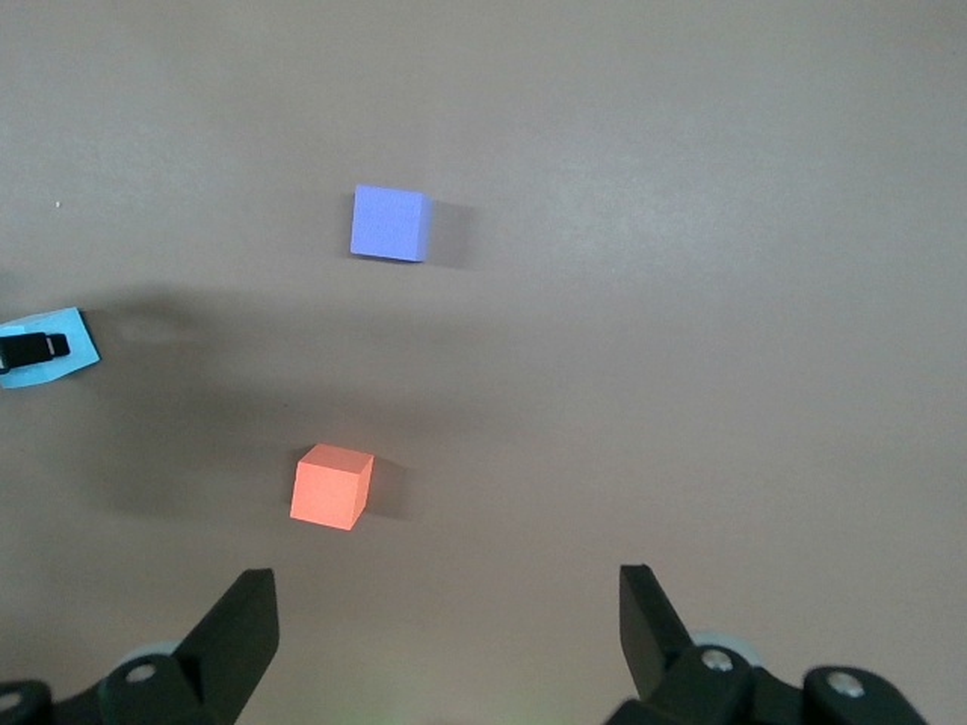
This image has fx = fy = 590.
quick one: in the image, would the blue block near (390, 218) go down or up to get to the orange block near (334, 475)?
A: down
B: up
A

If the gripper stays put, does the orange block near (334, 475) need to shift left to align with it?
A: No
B: Yes
A

Need to move the gripper toward the blue block near (390, 218) — which way sideways should it go?
A: right
B: left
B

